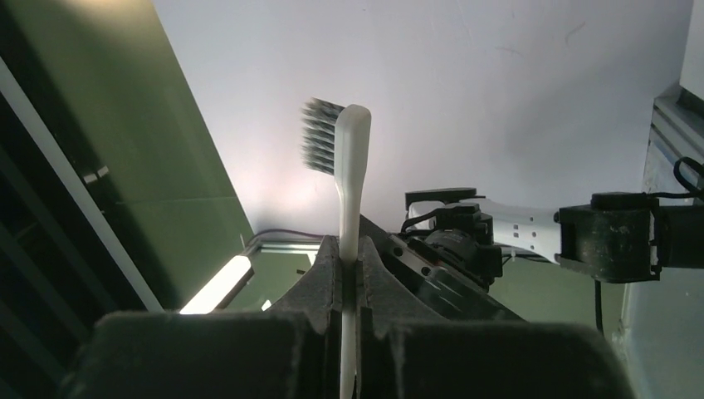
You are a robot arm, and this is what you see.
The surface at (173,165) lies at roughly 1.400 m from the camera.
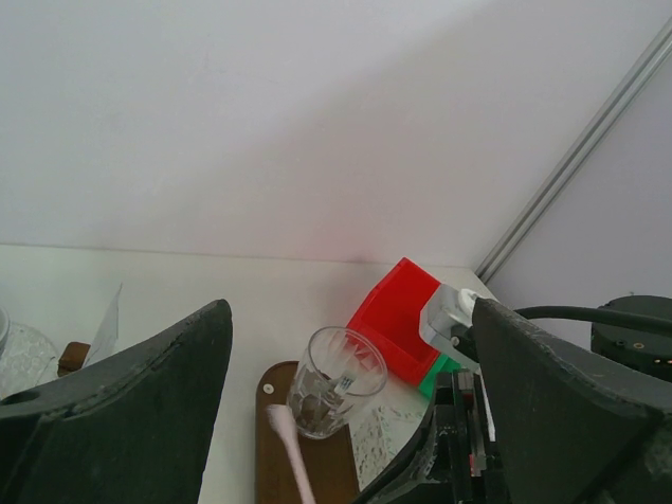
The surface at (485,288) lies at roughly 0.944 m from the camera.
